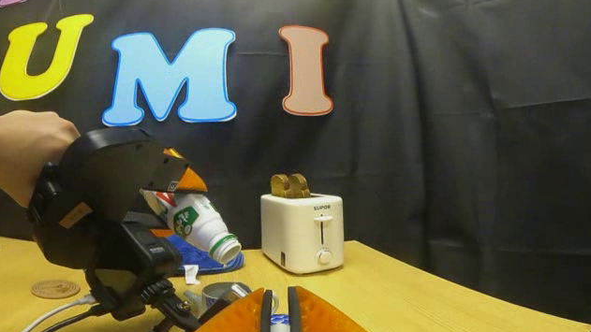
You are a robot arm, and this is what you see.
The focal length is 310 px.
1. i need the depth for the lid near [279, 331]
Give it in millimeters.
About 95 mm.
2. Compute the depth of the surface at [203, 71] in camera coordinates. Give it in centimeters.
That's 75.5 cm.
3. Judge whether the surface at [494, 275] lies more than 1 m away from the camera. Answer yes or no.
no
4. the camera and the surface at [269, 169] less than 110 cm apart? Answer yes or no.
yes
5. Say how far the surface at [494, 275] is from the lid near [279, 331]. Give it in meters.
It's about 0.633 m.
